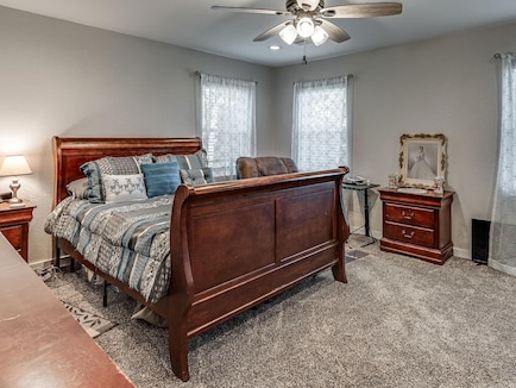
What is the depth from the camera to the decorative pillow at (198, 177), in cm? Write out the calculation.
Edge pixels: (180, 177), (213, 175)
True span across the view ≈ 36.3 cm
Span in pixels = sqrt((213 - 180)^2 + (177 - 175)^2) = 33 px
Focal length ≈ 350 px
Depth = focal length * true span / span in pixels = 350 * 36.3 / 33 = 385.0 cm
